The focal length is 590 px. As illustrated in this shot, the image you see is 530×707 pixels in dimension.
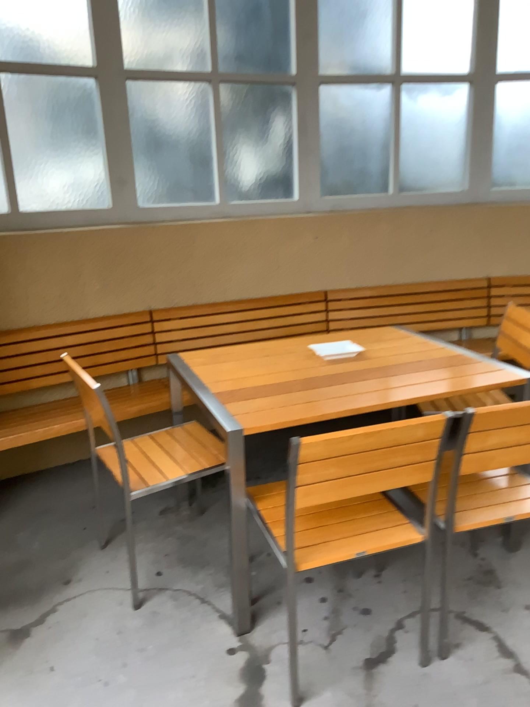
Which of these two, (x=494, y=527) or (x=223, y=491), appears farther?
(x=223, y=491)

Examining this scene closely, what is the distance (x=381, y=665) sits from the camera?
179 cm

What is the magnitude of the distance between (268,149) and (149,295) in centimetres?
114

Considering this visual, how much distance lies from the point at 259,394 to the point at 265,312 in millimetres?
1503

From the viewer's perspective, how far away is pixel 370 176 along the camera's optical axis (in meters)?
3.68

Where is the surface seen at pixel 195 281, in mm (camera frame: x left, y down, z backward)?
(385, -363, -3318)

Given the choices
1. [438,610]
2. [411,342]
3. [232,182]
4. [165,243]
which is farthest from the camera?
[232,182]

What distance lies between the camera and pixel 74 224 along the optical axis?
2969mm

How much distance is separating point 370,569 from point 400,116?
2703 mm

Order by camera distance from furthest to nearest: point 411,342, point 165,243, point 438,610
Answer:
point 165,243, point 411,342, point 438,610

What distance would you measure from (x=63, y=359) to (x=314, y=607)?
1.25 metres

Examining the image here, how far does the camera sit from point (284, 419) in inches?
70.2

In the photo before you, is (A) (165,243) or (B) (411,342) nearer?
(B) (411,342)

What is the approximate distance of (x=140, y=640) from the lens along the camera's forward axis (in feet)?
6.29

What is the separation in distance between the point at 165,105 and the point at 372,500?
95.4 inches

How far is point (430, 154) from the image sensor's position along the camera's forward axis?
3.72 metres

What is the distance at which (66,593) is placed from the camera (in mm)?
2135

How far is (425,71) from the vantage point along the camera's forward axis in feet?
11.7

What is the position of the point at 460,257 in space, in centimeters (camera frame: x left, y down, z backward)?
(-126, -57, -374)

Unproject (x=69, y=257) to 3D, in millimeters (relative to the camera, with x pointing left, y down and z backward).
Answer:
(984, -449, -2957)

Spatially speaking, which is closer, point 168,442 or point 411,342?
point 168,442

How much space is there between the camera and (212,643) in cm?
190

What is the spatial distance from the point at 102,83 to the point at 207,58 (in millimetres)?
592
